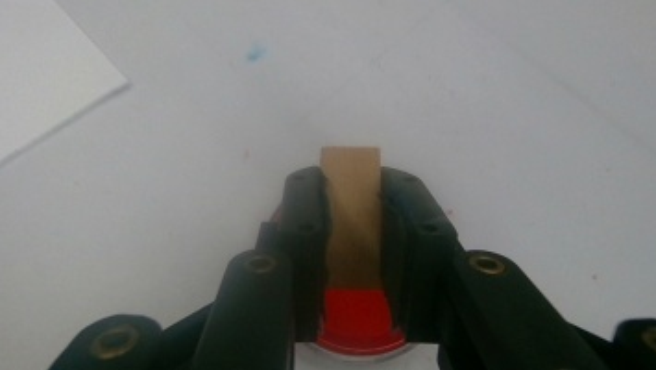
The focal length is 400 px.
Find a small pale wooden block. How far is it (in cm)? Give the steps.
Location: (348, 163)
Opposite edges: (350, 148), (355, 287)
Apparent size = sqrt((355 - 350)**2 + (287 - 148)**2) = 139 px
Real size ~ 3.6 cm
Depth = focal length * real size / apparent size = 400 * 3.6 / 139 = 10.4 cm
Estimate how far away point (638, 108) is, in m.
0.23
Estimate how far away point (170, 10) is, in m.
0.22
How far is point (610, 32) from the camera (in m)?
0.25
